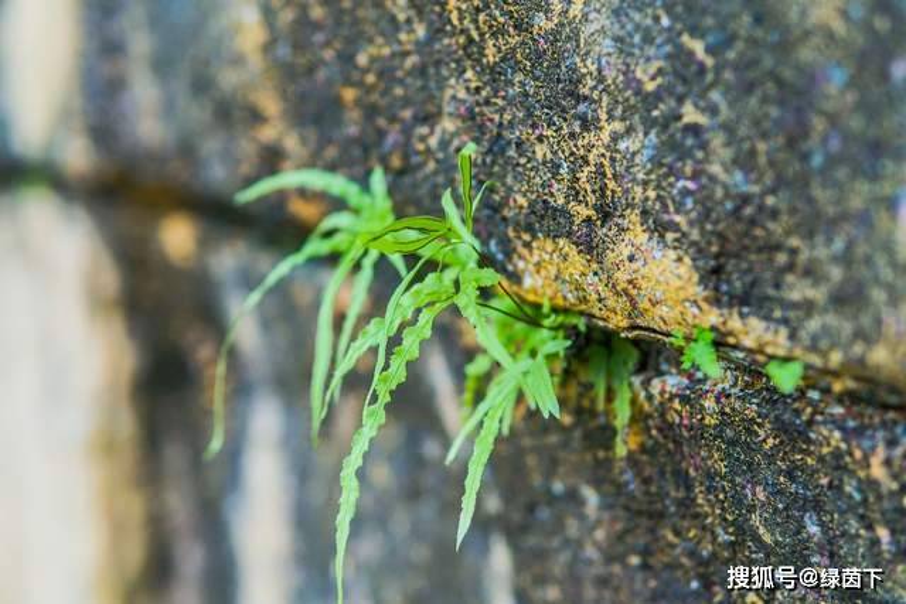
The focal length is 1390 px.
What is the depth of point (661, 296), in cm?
41.0
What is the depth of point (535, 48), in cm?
42.8
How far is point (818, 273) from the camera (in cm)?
37.9
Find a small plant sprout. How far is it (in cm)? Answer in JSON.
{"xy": [615, 384], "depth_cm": 46.9}
